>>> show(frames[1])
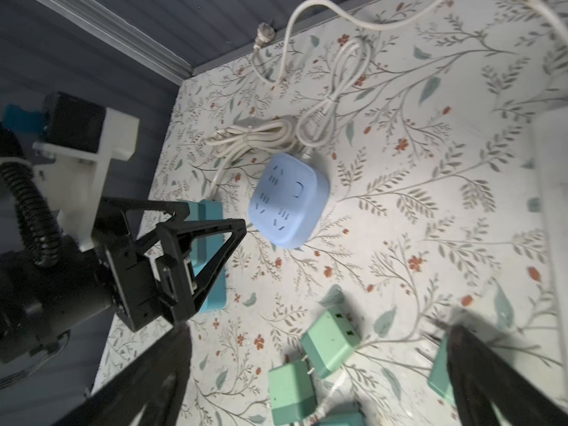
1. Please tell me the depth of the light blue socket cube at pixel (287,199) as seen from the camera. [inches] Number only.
12.3
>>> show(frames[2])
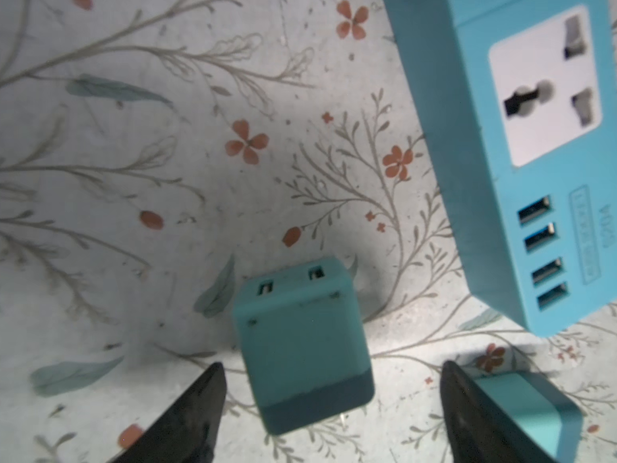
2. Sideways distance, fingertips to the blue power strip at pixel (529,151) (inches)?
right: 2.4
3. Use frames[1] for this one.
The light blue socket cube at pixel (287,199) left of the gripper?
yes
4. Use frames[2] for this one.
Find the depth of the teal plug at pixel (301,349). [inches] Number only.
3.4
